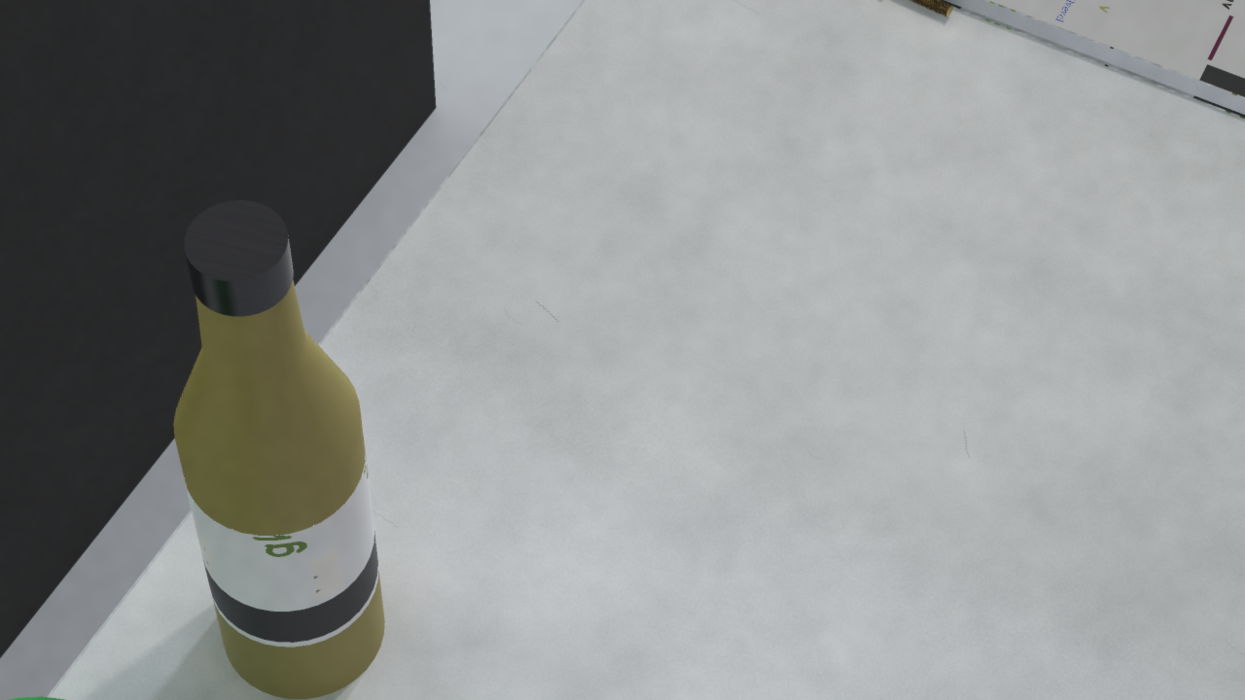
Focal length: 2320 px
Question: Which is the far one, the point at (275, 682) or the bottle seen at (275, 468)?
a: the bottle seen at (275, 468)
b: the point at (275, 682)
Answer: b

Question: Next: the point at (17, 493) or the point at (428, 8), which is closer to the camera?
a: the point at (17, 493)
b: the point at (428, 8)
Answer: a

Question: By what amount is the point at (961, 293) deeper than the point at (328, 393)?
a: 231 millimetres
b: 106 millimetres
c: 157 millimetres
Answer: a

